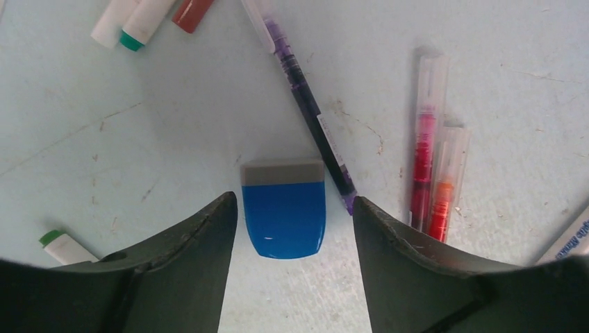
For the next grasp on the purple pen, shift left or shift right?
left
